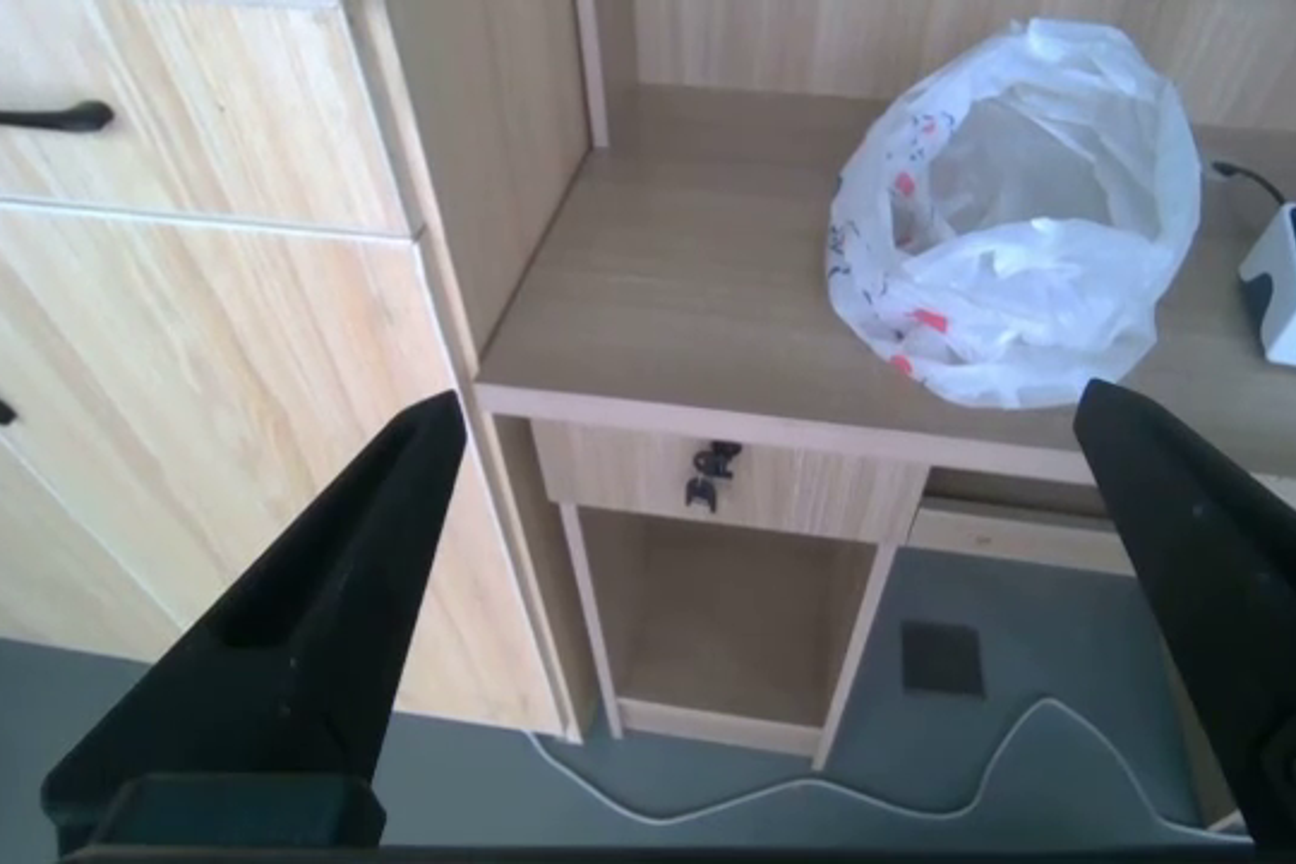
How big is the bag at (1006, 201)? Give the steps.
True size ≈ 26.3 cm
Endpoints: (901, 96), (1151, 346)
Apparent size = √((1151 - 901)² + (346 - 96)²) = 354 px
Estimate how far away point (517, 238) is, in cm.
58.5
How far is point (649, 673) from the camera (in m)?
0.993
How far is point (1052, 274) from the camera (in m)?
0.459
